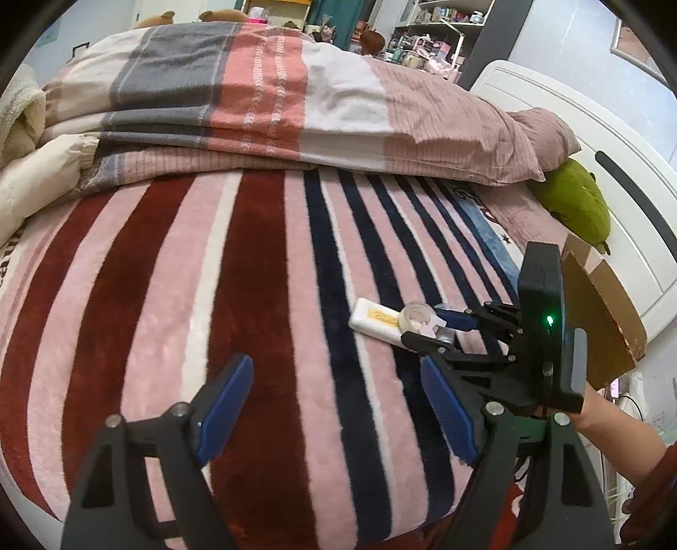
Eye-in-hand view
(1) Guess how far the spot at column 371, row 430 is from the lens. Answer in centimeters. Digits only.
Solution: 19.7
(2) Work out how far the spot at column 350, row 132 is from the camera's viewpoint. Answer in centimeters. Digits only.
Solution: 39.2
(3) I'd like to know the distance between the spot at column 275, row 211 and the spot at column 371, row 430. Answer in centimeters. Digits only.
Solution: 29.3
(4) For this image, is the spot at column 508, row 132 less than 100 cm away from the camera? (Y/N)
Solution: Y
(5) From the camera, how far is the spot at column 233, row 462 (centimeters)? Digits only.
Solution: 14.9
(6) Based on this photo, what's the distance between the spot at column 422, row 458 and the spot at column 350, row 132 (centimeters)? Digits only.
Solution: 47.1
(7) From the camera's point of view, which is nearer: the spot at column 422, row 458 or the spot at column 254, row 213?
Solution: spot at column 422, row 458
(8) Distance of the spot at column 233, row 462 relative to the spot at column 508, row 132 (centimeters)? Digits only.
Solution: 77.2
